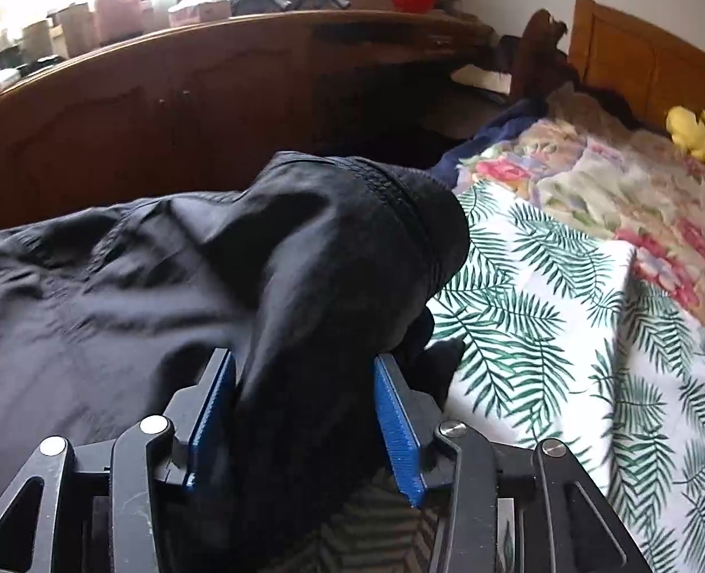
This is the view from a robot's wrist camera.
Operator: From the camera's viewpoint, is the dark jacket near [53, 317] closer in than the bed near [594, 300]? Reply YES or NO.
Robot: YES
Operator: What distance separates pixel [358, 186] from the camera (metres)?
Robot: 0.141 metres
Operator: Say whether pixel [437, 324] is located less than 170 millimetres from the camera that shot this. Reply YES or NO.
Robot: NO
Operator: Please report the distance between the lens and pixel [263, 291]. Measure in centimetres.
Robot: 12.7 centimetres
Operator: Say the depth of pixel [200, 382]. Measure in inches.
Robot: 3.6 inches
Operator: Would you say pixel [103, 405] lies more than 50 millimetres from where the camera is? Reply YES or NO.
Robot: YES
